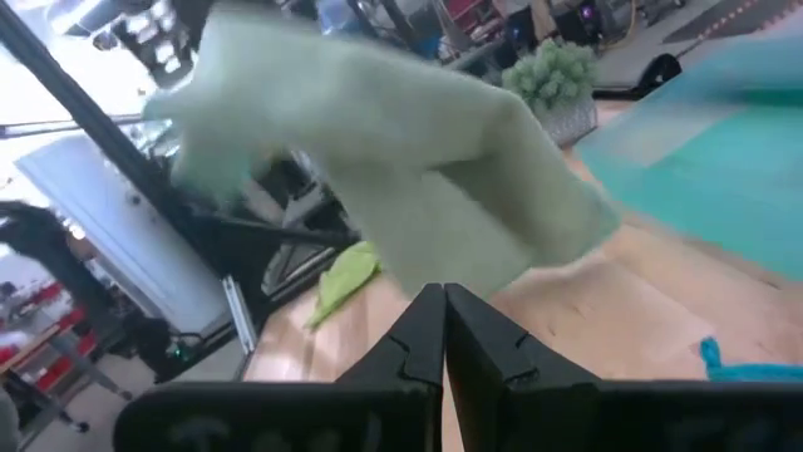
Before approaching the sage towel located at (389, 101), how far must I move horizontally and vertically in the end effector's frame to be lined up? left: 1.8 cm, up: 4.2 cm
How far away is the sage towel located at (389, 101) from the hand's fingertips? 14.7 cm
